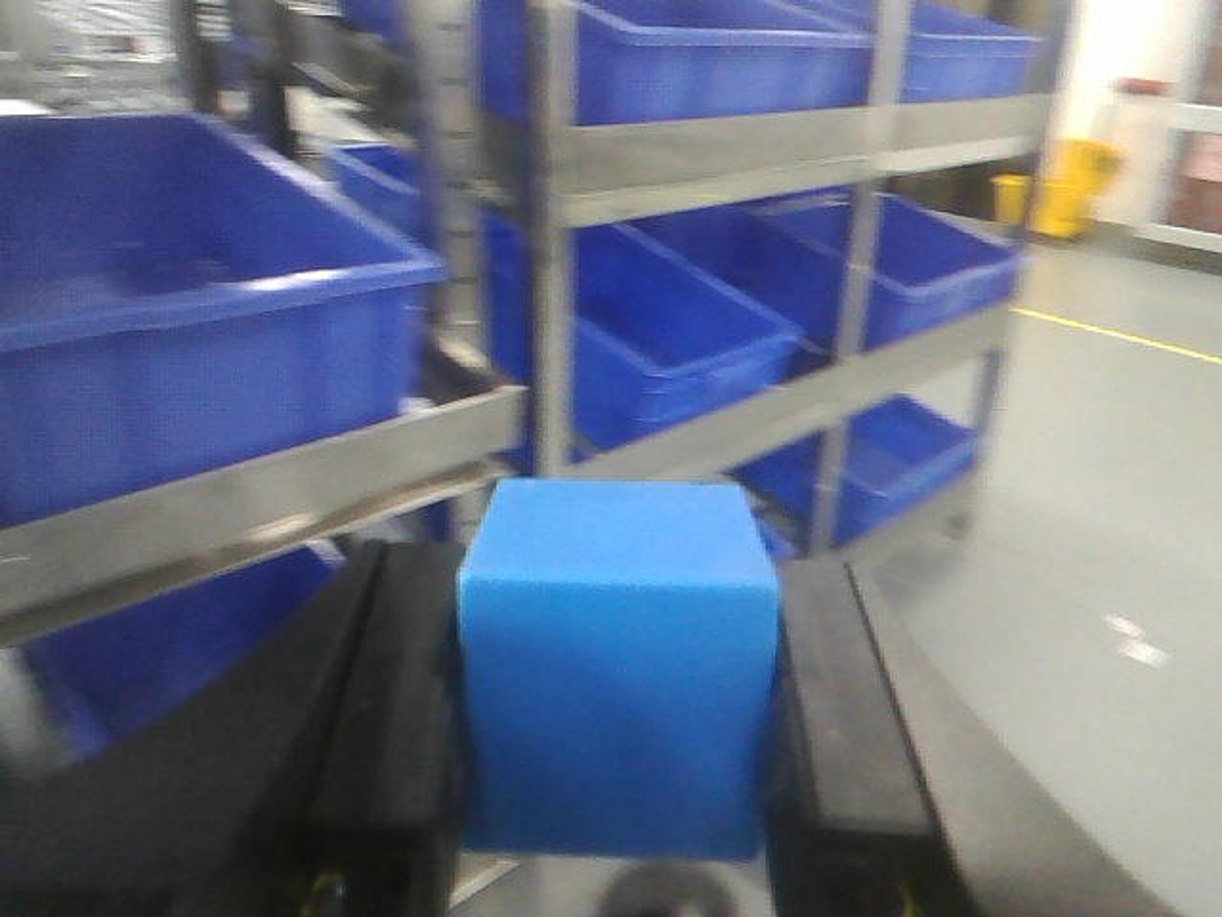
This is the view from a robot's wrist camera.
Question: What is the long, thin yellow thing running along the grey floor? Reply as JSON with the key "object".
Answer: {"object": "floor line"}

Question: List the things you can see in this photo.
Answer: gripper, blue block, blue bins, metal shelves, yellow containers, floor

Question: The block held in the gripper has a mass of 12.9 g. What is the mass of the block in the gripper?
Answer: The block in the gripper has a mass of 12.9 g.

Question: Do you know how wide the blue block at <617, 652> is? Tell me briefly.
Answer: The physical width of the blue block at <617, 652> comes out to 3.1 centimetres.

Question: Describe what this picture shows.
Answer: A black gripper holds a bright blue block in front of metal shelves filled with blue plastic bins in an indoor space with a grey floor.

